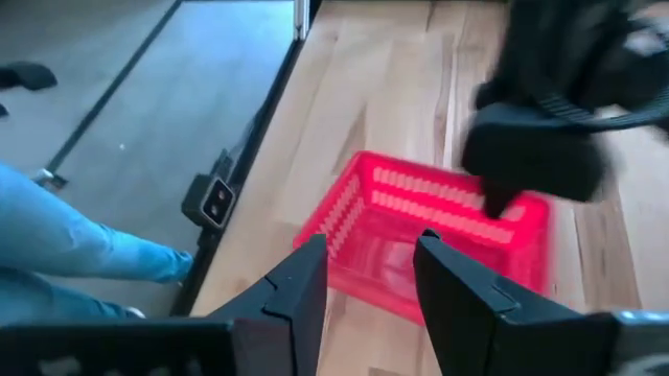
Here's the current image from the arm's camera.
- How far forward of the tool tip is the red basket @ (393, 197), along the tool axis?
- About 230 mm.
- Relative to where the hand is now, is the red basket left or right?
- Right.
